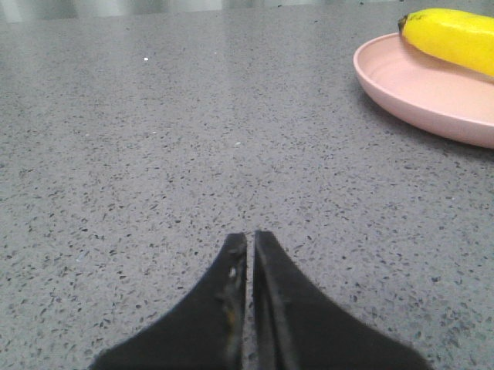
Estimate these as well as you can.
**Question:** Distance from the end of the fingers to the banana at pixel (x=451, y=35), please. Tell me briefly.
**Answer:** I'd put it at 11.9 in.

**Question:** if the hand moves 17 in straight ahead, does it still fall short of the plate at pixel (x=417, y=85)
Return a boolean.
**Answer:** False

**Question:** Is the plate at pixel (x=417, y=85) located on the left relative to the gripper in this image? Return a boolean.
**Answer:** False

**Question:** In the gripper's camera frame: up or down to point at the plate at pixel (x=417, y=85)? Tell me briefly.
**Answer:** Head up to aim at the plate at pixel (x=417, y=85).

